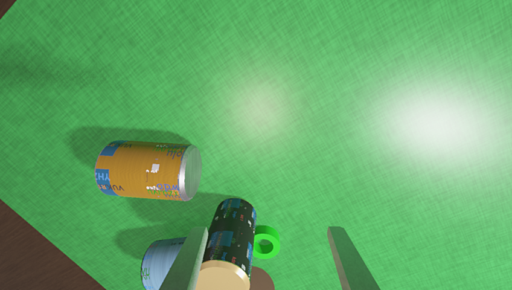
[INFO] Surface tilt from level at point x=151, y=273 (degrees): 31
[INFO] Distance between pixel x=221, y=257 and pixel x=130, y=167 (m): 0.146
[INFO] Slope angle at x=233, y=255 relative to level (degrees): 90
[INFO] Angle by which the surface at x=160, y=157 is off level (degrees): 54
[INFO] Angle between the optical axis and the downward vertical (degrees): 21
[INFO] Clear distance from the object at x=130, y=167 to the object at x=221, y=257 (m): 0.044
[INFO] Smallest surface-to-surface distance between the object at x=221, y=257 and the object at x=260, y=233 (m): 0.007
